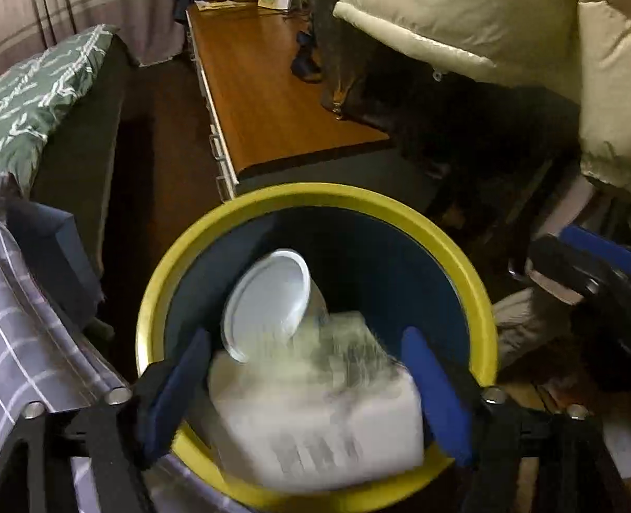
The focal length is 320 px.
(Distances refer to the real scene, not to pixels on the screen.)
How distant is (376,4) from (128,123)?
1.885m

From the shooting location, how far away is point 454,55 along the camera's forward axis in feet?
0.645

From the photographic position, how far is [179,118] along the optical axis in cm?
159.5

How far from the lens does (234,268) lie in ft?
0.860

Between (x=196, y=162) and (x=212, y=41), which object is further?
(x=196, y=162)

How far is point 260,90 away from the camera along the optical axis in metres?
0.601

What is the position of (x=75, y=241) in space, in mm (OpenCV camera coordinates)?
(-341, -20, 366)

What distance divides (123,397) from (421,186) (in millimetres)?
632

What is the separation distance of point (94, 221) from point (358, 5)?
0.875 metres

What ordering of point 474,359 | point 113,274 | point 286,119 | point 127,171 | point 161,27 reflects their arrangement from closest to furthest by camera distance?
point 474,359, point 286,119, point 113,274, point 127,171, point 161,27

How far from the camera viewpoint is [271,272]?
0.261 m

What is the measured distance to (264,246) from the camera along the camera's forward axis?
0.270 metres

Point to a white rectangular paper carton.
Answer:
[316,408]

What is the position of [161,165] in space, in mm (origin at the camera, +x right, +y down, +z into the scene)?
(-734, -432, 1364)

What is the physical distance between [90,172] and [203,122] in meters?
0.903

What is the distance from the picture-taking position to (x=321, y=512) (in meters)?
0.122

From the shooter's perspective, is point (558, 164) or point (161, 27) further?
point (161, 27)

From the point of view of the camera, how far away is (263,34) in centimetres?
85.1
